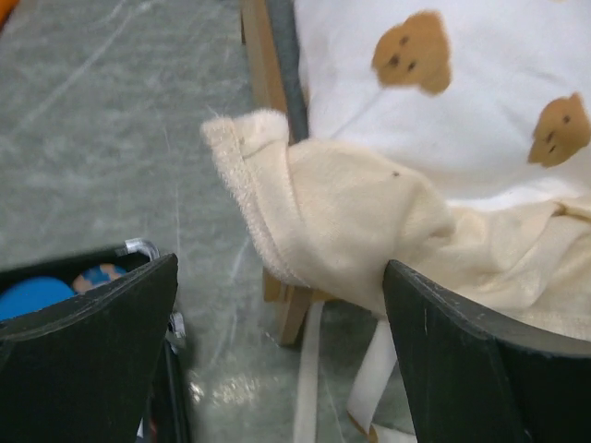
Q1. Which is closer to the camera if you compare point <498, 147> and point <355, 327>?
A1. Point <498, 147>

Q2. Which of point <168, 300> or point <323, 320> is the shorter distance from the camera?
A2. Point <168, 300>

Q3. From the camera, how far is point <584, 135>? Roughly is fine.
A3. About 167mm

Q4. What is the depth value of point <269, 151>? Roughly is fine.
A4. About 137mm

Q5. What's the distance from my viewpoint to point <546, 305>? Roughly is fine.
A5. About 172mm

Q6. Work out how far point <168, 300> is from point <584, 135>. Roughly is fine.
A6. About 199mm

